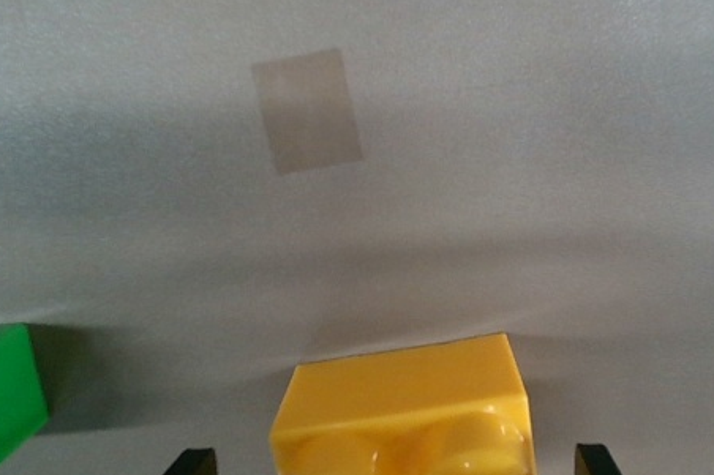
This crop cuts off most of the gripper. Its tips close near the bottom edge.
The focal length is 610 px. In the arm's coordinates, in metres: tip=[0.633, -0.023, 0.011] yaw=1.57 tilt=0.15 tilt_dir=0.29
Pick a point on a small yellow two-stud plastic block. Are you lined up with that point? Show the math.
Small yellow two-stud plastic block: at (406, 455)
Spot straight below the gripper: (399, 459)
Error right in the image ≈ 0.003 m
Error up in the image ≈ 0.009 m
Image right, in the arm's axes = (cos(yaw), sin(yaw)) = (cos(1.57), sin(1.57)) = (0.001, 1.000)
Image up, in the arm's axes = (-sin(yaw), cos(yaw)) = (-1.000, 0.001)
Move = error right × image right + error up × image up = 0.003 × (0.001, 1.000) + 0.009 × (-1.000, 0.001) = (-0.009, 0.003) m
Goal = tip + move = (0.633, -0.023) + (-0.009, 0.003) = (0.624, -0.020) m
Length of the move = √((-0.009)² + 0.003²) = 0.009 m
Lined up (within 0.02 m)? 0.009 < 0.02, so yes
